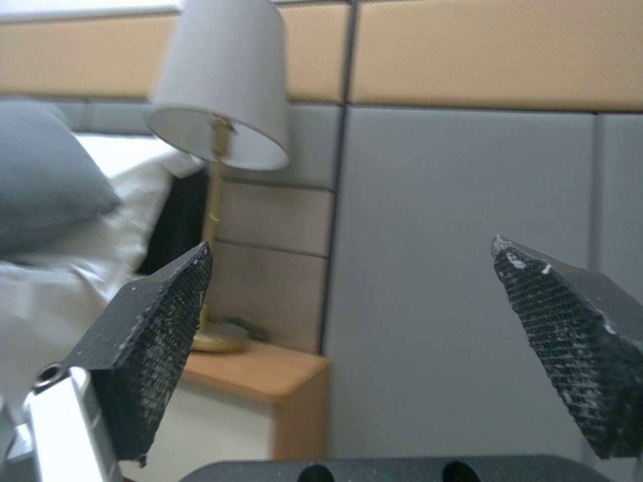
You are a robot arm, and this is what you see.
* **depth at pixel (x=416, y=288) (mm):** 593
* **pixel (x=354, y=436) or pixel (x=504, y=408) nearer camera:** pixel (x=504, y=408)
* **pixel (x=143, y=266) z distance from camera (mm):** 710
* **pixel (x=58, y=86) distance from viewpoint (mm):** 1066
